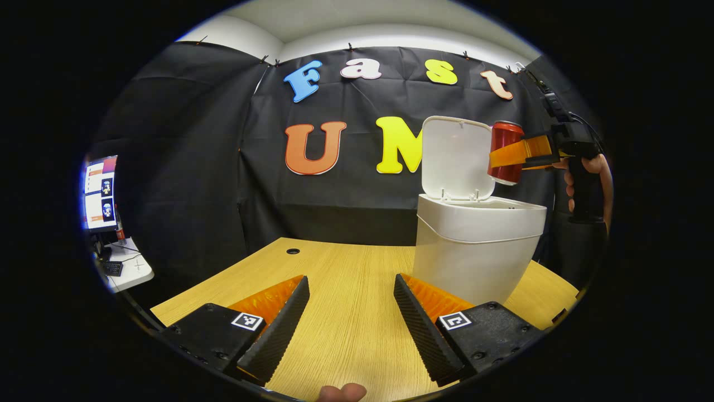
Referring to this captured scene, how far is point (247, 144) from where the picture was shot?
718 mm

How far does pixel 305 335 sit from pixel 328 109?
3.036 ft

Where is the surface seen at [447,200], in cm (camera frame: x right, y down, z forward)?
(19.0, -1.3, 32.9)

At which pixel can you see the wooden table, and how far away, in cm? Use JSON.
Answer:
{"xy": [346, 273], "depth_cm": 48.4}

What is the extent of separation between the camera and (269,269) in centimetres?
46.8

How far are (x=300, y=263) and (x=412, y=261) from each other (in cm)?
37.9

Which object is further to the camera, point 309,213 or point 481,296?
point 309,213

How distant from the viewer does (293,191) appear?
0.77m

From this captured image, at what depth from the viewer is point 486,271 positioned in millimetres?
186

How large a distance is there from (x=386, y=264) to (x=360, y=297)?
8.29 inches

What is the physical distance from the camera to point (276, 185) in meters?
0.77

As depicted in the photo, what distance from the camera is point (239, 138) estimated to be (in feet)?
2.29

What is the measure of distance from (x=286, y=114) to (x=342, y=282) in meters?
0.88

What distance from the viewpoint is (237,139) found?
0.69 metres

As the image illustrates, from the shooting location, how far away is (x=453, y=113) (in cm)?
64.9

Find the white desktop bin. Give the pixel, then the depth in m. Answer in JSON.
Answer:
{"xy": [478, 245], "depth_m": 0.176}

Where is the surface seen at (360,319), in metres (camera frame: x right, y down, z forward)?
(0.011, 0.257, 0.289)

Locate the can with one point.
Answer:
[506,134]

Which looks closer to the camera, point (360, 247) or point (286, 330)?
point (286, 330)

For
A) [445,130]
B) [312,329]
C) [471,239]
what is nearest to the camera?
[471,239]

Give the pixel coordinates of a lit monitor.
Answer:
(99, 192)
